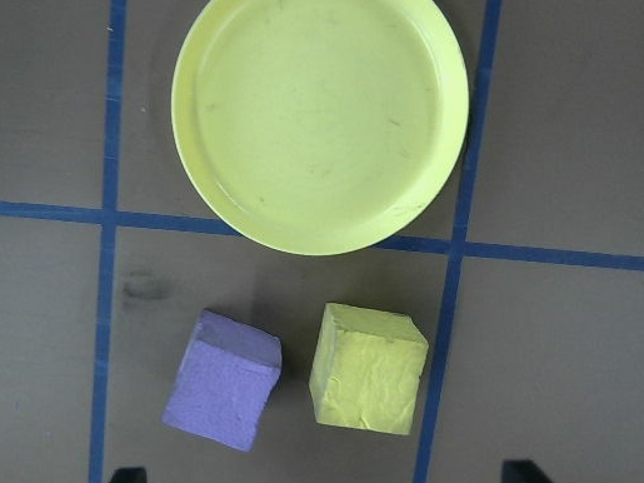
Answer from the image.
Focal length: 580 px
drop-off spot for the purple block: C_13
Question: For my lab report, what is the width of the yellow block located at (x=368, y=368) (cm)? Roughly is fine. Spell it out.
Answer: seven centimetres

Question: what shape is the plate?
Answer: round

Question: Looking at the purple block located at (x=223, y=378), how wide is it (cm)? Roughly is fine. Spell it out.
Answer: six centimetres

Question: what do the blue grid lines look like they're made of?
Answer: tape, it seems

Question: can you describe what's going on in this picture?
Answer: a round yellow-green plate sits on a dark grey surface marked with a grid of blue lines. below it are two blocks side by side, a purple one on the left and a yellow one on the right. dark tips poke in at the bottom edge, probably the gripper's.

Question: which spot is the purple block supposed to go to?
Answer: the purple block should go to C_13.

